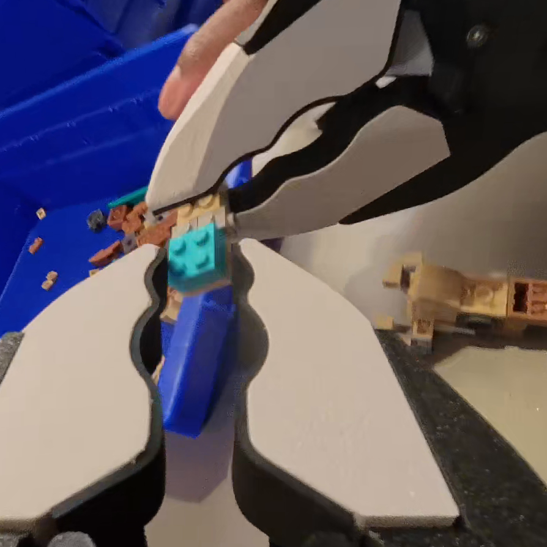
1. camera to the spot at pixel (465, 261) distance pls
Roughly 24.8 cm.
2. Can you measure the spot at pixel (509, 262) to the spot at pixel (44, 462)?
Roughly 22.2 cm.
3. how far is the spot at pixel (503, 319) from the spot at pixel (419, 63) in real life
Roughly 10.4 cm.
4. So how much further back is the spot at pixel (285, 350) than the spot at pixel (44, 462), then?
Roughly 2.5 cm.
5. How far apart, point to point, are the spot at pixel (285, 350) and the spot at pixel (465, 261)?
Roughly 18.0 cm.
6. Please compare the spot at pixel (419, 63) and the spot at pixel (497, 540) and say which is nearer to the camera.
The spot at pixel (497, 540).
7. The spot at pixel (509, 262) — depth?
Roughly 23.9 cm.
